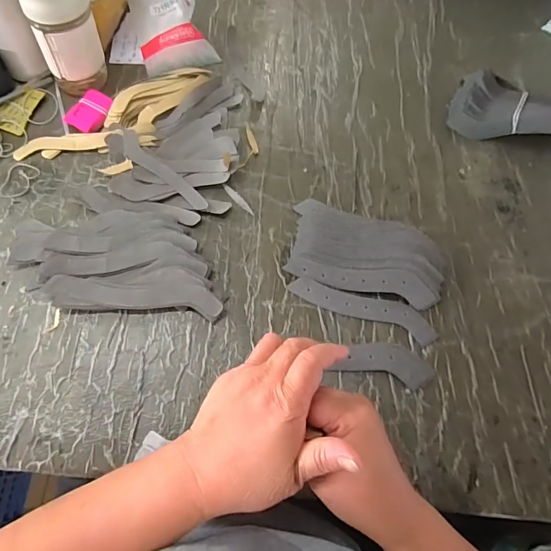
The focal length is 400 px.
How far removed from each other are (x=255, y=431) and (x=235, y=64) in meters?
0.550

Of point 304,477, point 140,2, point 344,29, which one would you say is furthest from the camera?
point 344,29

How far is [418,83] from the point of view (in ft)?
2.119

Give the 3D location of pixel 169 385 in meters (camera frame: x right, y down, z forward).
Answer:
(-0.114, 0.114, 0.418)

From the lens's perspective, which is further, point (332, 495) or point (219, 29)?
point (219, 29)

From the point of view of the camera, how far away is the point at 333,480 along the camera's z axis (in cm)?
29.9

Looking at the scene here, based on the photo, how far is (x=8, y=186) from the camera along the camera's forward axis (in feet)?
1.544

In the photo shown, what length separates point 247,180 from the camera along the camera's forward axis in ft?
1.737

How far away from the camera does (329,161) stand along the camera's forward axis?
562mm

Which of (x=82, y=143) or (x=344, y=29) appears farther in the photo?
(x=344, y=29)

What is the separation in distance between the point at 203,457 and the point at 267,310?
8.17 inches

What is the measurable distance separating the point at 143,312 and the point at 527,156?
566mm

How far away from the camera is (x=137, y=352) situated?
42.5 centimetres

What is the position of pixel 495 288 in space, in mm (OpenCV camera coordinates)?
(252, 12, 517)

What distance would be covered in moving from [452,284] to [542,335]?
10.3 cm

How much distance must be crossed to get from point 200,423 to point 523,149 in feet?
1.925

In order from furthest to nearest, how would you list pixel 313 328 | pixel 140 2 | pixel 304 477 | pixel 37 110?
1. pixel 140 2
2. pixel 37 110
3. pixel 313 328
4. pixel 304 477

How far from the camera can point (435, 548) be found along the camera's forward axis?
0.306 meters

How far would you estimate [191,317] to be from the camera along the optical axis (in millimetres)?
448

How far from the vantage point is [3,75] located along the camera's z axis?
1.644 ft

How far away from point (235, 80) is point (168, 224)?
0.280m

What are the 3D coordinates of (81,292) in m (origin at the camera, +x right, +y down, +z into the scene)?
(-0.214, 0.018, 0.414)

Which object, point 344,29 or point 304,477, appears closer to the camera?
point 304,477
